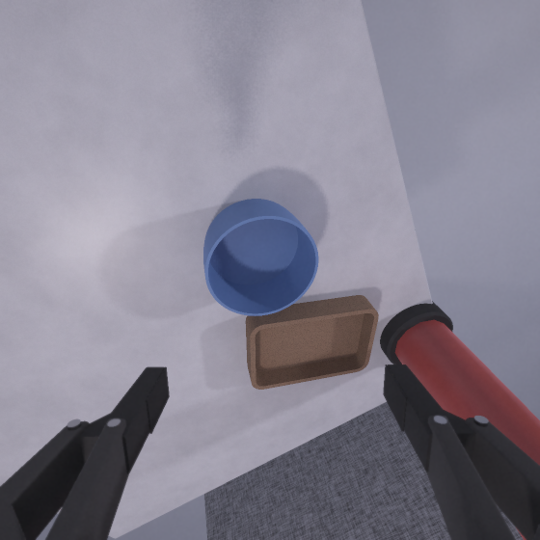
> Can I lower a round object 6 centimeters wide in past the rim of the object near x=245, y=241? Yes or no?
Yes.
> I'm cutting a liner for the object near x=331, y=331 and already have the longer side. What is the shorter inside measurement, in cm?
9 centimeters.
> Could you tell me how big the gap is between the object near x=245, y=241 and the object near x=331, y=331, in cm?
3 centimeters.
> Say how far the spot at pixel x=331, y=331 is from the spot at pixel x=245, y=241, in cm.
16 centimeters.
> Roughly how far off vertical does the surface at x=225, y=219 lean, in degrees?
3 deg.
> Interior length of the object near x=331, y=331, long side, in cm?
13 centimeters.
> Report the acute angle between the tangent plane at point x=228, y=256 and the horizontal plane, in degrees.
0 deg.
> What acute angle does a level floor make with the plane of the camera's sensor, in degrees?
34 deg.
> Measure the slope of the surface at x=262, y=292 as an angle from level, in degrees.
86 deg.
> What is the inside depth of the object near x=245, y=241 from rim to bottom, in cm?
4 centimeters.
